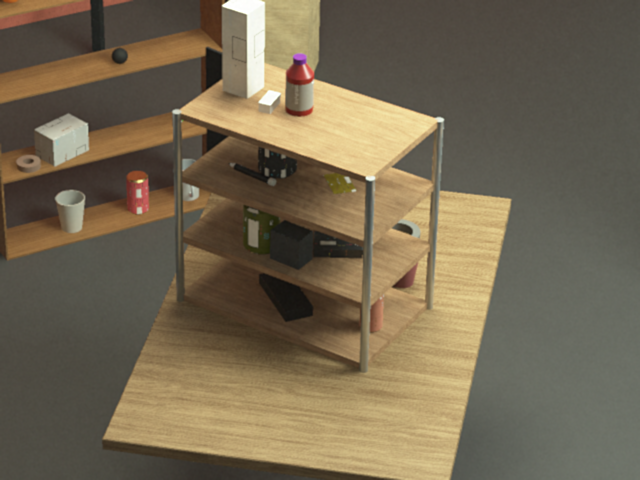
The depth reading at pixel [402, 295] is 17 feet.
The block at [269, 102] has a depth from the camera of 16 feet.
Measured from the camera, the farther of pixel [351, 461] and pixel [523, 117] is pixel [523, 117].
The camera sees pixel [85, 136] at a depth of 21 feet.
